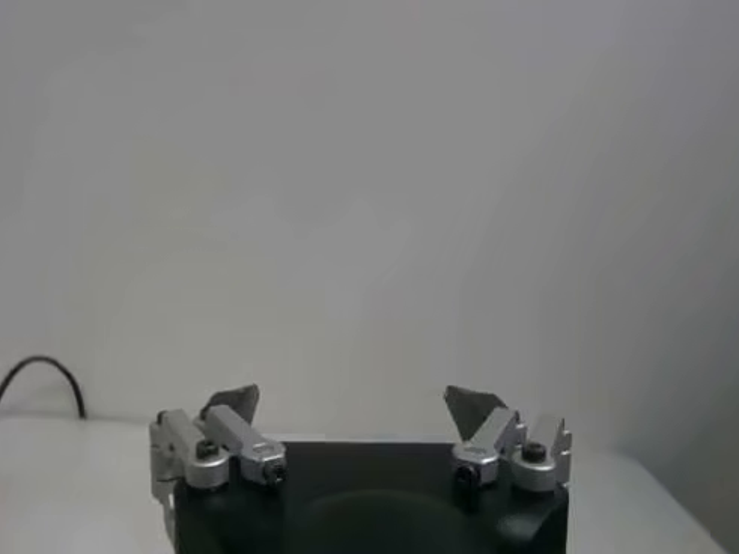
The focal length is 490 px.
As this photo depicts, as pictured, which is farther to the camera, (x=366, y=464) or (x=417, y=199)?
(x=417, y=199)

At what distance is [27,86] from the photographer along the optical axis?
513 millimetres

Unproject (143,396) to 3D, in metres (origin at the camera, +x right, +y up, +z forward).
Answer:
(-0.269, -0.143, 0.566)

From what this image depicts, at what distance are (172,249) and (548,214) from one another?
40.4cm

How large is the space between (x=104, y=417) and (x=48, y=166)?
0.302 metres

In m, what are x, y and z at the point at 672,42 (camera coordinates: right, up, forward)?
(0.283, 0.220, 0.485)

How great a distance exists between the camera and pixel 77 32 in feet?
1.647

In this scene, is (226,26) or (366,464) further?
(226,26)

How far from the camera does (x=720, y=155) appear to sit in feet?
1.649

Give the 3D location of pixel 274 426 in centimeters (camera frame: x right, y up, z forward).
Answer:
(-11.1, -17.5, 56.7)

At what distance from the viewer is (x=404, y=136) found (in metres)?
0.508

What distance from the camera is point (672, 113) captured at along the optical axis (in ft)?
1.629

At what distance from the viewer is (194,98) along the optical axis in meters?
0.509

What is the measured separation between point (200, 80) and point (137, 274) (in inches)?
8.84

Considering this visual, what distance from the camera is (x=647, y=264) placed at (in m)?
0.524

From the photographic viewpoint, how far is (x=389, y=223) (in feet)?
1.718

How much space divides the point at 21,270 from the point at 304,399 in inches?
14.38

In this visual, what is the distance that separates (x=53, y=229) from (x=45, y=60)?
184 millimetres

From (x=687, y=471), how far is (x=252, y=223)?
1.798 feet

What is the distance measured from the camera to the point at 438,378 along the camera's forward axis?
1.809ft

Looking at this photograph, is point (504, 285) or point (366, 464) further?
point (504, 285)
